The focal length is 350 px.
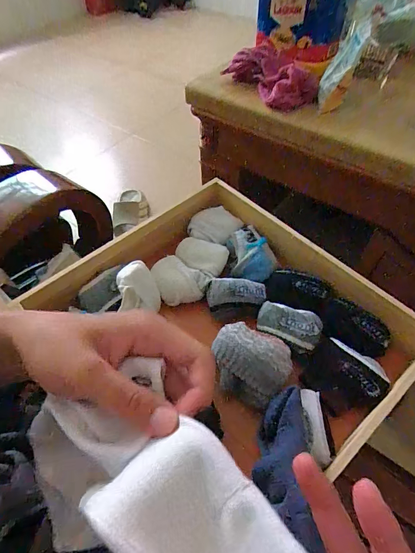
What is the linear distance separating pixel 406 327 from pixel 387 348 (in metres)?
0.036

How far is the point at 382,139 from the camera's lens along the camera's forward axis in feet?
2.868

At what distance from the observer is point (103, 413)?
22.3 cm

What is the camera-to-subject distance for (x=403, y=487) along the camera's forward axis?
0.531m

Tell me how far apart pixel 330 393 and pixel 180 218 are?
33.6cm

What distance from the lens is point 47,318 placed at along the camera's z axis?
0.841 ft

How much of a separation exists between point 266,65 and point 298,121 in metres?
0.159

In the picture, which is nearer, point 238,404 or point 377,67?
point 238,404

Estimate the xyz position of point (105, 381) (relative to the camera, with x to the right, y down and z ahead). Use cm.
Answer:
(-6.7, 6.9, 22.7)

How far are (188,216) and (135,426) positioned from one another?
1.334ft

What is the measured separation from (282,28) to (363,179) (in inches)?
15.80

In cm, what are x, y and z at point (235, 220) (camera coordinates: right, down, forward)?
(4.7, -9.2, 57.2)

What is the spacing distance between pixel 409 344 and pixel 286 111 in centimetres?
59.2

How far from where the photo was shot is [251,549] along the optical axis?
6.15 inches

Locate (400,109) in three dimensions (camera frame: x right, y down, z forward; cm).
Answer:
(49.1, -42.7, 88.7)

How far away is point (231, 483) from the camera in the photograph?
17.6 centimetres

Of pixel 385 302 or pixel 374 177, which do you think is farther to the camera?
pixel 374 177

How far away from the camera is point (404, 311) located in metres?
0.426

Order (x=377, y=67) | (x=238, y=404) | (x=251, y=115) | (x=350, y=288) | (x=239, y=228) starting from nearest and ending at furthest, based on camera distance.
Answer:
1. (x=238, y=404)
2. (x=350, y=288)
3. (x=239, y=228)
4. (x=251, y=115)
5. (x=377, y=67)

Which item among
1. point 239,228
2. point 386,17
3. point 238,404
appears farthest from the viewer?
point 386,17

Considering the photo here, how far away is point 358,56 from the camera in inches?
27.58

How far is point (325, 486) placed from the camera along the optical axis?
0.661 feet

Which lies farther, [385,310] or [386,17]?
[386,17]
